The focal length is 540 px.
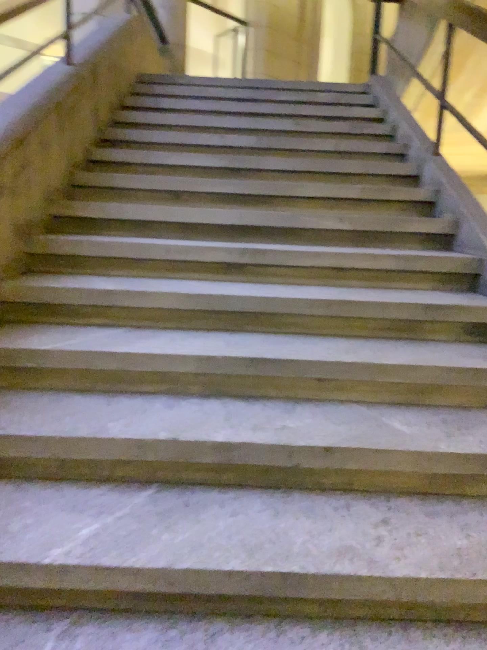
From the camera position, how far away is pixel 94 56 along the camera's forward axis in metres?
3.29

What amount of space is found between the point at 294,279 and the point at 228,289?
41 cm

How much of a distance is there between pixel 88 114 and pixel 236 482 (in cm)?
253

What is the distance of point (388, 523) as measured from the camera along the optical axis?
1388 mm

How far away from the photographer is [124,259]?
2357 millimetres

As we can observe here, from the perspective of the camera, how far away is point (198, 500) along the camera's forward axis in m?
1.46

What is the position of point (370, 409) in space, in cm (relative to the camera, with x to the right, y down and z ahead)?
(40, 29, 172)

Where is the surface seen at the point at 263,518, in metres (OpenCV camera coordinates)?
(0.05, 0.51, 1.39)

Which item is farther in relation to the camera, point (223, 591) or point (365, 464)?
point (365, 464)

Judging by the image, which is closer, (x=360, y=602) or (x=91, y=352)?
(x=360, y=602)

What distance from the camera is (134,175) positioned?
10.0 ft

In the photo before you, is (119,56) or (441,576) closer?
(441,576)

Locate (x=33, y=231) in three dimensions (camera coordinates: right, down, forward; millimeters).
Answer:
(-903, -374, 2344)

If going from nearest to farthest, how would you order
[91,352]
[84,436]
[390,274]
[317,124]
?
[84,436] < [91,352] < [390,274] < [317,124]

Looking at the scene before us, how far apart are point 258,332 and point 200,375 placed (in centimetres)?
34

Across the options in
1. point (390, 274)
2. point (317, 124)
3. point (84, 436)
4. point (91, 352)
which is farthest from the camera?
point (317, 124)

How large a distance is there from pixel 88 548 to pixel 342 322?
1249mm

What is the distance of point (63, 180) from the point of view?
9.27 feet

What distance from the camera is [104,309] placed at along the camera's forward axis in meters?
2.13

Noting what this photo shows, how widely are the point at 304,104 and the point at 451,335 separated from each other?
8.85ft

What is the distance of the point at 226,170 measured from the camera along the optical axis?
3230 millimetres

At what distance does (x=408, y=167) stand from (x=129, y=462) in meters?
2.42

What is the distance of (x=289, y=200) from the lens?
2.87 metres
